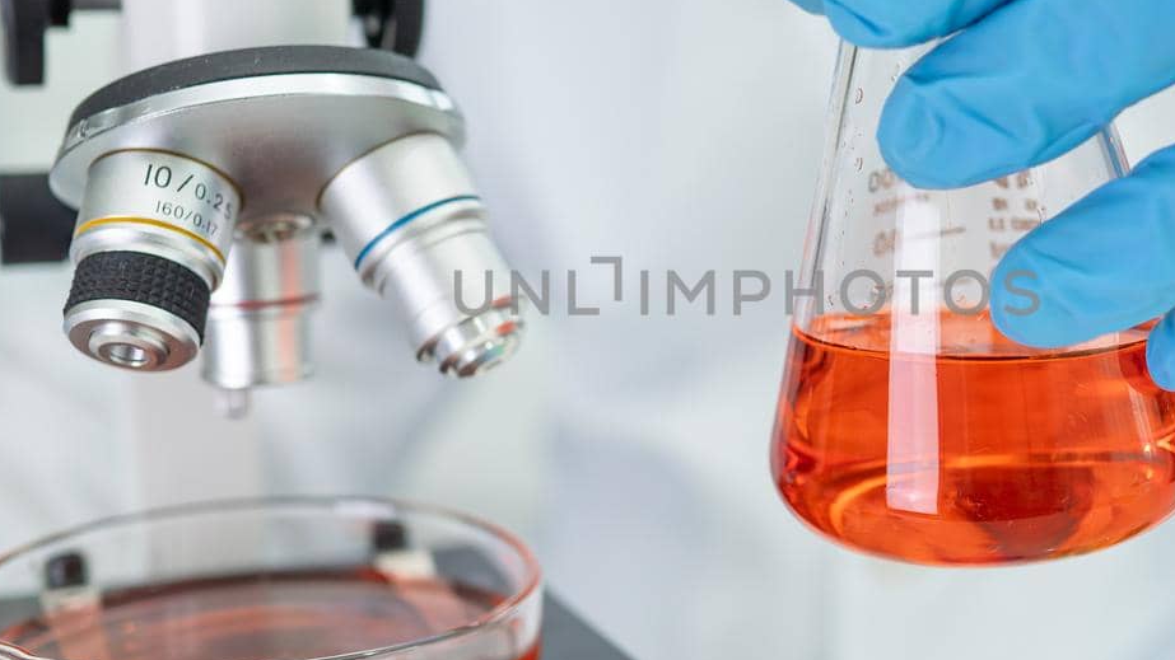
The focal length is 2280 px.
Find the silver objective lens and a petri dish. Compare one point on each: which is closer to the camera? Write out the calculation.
Silver objective lens: at (427, 249), depth ~ 31.8 cm
Petri dish: at (243, 642), depth ~ 37.0 cm
Comparison: 31.8 < 37.0
Closer: silver objective lens
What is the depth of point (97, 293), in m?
0.300
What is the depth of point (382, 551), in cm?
40.3
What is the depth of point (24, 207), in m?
0.371
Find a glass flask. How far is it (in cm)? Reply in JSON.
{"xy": [924, 313], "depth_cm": 33.9}
